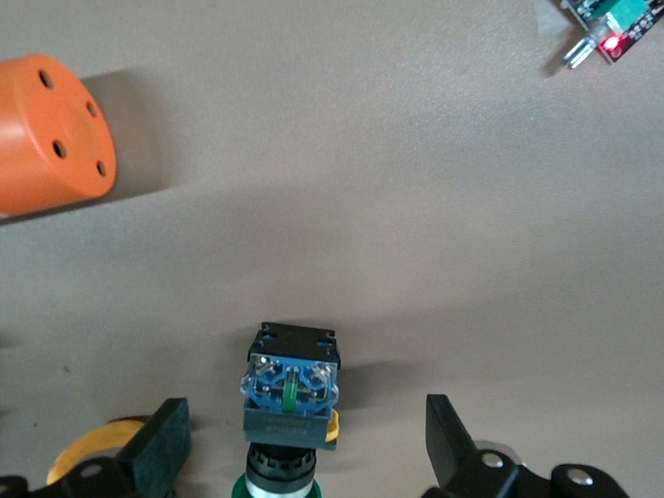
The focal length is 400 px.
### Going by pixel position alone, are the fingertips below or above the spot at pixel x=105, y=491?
Above

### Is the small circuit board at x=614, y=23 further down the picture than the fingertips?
No

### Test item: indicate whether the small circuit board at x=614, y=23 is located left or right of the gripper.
Right

